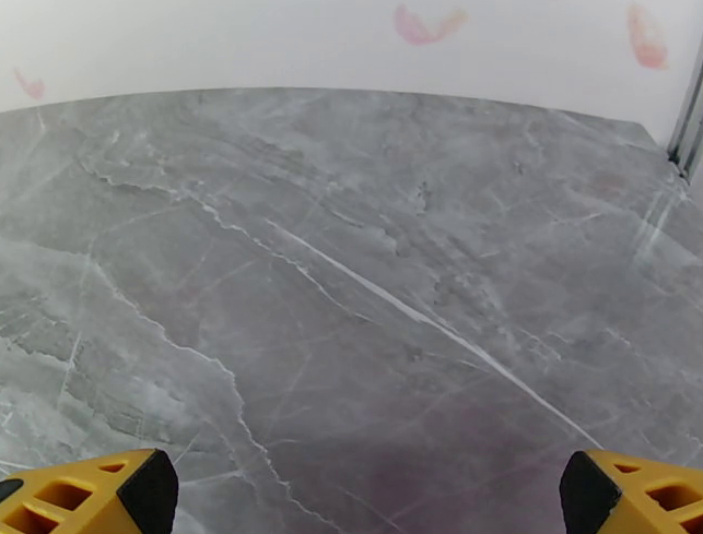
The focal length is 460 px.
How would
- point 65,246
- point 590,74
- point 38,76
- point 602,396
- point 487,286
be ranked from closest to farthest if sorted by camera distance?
point 602,396
point 487,286
point 65,246
point 590,74
point 38,76

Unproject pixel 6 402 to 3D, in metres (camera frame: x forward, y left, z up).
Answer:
(0.190, 0.194, -0.077)

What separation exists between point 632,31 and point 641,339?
31.8 cm

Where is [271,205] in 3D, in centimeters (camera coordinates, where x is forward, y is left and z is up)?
(30.4, 5.3, 4.0)

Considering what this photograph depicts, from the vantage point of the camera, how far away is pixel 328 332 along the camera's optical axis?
233 mm

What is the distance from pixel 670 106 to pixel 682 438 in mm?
382

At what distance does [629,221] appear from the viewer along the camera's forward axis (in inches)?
11.71

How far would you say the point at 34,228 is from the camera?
291 mm

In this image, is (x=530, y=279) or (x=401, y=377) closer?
(x=401, y=377)

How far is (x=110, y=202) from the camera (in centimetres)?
31.0

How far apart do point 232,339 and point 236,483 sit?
0.077 meters

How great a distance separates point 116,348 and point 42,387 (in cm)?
5.3

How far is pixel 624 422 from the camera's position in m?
0.190

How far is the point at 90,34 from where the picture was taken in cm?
39.6

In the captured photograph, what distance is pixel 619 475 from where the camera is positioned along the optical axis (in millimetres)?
71

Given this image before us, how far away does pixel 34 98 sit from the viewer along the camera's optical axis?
45.4 cm

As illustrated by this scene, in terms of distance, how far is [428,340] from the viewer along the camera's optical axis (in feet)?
0.753

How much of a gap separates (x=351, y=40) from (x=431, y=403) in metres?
0.339

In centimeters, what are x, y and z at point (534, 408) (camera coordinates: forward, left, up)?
(20.0, -8.6, -6.8)

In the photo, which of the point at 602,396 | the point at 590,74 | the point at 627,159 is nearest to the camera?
the point at 602,396

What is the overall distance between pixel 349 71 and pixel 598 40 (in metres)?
0.252

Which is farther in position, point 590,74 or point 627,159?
point 590,74
